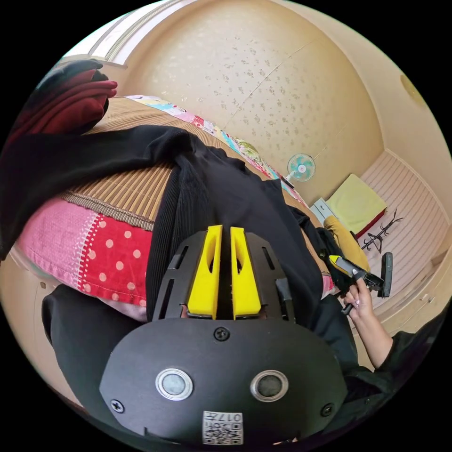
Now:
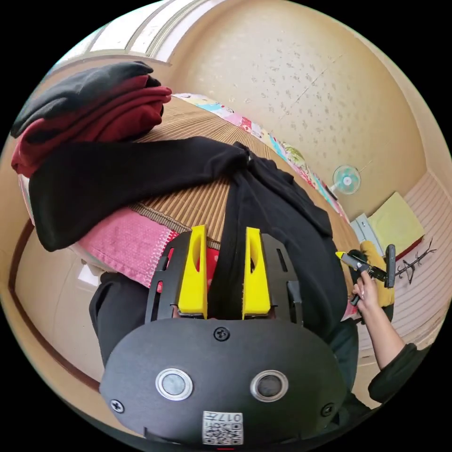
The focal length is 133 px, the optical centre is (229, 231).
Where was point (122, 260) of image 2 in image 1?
[48, 256]
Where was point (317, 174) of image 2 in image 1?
[271, 166]
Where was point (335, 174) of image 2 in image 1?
[289, 164]
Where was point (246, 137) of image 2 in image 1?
[195, 130]
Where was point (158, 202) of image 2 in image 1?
[88, 187]
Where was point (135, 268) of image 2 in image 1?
[60, 264]
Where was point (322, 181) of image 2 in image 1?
[277, 171]
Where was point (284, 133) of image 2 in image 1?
[237, 129]
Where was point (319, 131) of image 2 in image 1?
[271, 124]
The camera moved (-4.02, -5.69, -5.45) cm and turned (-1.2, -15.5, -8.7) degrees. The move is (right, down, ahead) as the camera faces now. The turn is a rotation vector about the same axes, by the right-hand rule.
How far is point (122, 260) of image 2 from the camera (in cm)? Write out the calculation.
Match in image 1: (48, 256)
Lens distortion: too large to triangulate
Estimated depth ≈ 19.5 cm
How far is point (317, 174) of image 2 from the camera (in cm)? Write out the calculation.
Match in image 1: (271, 166)
Lens distortion: too large to triangulate
Estimated depth ≈ 211.8 cm
